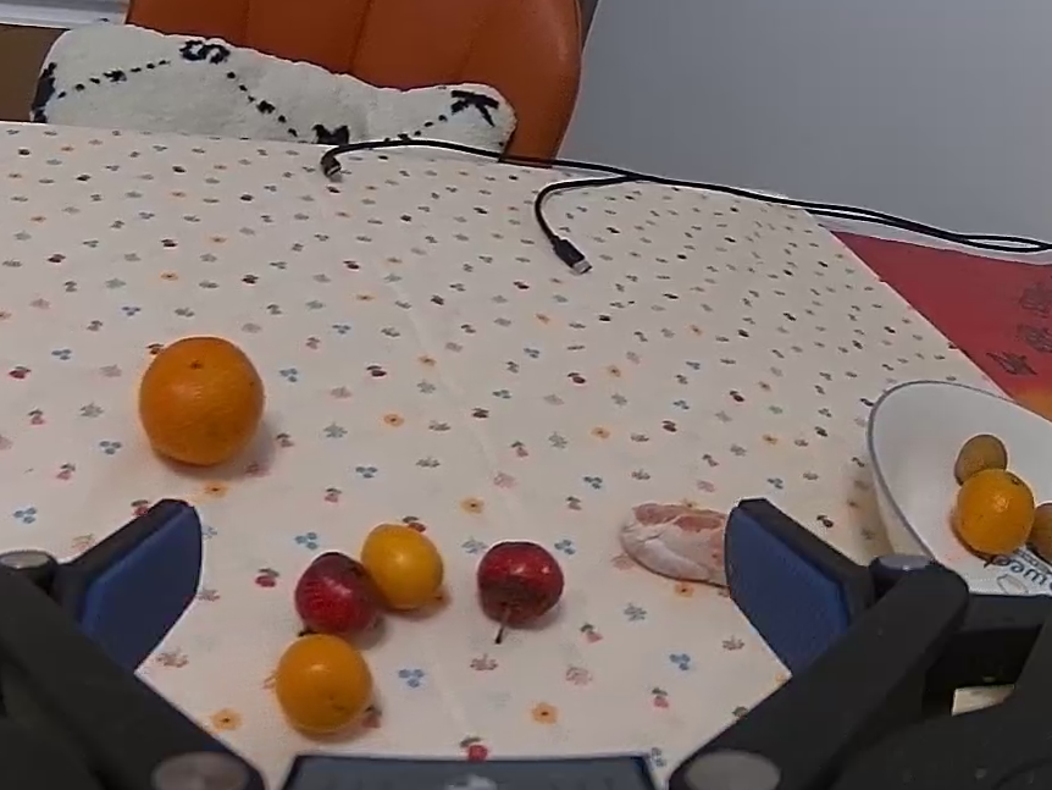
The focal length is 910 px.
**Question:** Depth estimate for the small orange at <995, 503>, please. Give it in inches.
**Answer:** 13.4 inches.

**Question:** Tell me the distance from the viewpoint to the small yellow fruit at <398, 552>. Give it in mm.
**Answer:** 259 millimetres.

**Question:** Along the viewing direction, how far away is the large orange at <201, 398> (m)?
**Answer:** 0.277 metres.

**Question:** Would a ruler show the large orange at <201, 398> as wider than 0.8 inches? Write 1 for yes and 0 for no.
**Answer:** 1

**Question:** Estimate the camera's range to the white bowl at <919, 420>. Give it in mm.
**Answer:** 394 millimetres.

